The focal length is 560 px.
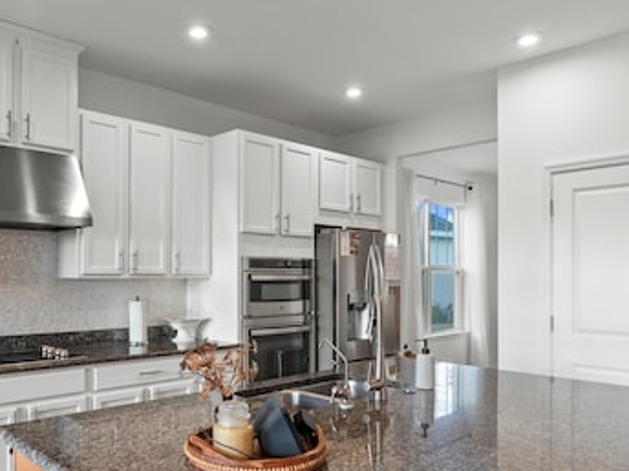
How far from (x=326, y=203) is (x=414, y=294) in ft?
4.75

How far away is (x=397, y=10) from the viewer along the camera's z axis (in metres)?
3.12

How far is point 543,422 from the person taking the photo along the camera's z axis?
1.76 metres

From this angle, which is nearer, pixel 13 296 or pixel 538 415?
pixel 538 415

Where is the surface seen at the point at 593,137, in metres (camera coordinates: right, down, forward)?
(1.64, -0.57, 3.68)

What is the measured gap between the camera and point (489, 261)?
6666 millimetres

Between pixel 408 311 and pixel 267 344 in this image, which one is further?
pixel 408 311

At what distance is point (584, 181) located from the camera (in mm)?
3709

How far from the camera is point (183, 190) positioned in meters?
3.81

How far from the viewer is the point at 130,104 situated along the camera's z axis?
395cm

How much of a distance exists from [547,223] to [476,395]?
2019 mm

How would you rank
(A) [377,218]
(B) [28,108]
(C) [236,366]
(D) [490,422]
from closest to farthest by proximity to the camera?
(C) [236,366], (D) [490,422], (B) [28,108], (A) [377,218]

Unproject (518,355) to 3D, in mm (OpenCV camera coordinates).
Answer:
(1319, 803, 3860)

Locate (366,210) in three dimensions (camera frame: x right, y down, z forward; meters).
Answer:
(0.42, -0.20, 4.97)

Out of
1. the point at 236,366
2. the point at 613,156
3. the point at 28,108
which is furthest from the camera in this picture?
the point at 613,156

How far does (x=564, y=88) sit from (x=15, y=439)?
3.66 m

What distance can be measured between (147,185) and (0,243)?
0.98 metres

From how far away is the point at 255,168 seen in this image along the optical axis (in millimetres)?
3987

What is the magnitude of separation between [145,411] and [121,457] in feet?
1.49

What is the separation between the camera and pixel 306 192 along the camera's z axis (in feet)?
14.4

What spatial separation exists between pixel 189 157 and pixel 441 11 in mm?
1803

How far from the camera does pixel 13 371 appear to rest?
2.56 metres
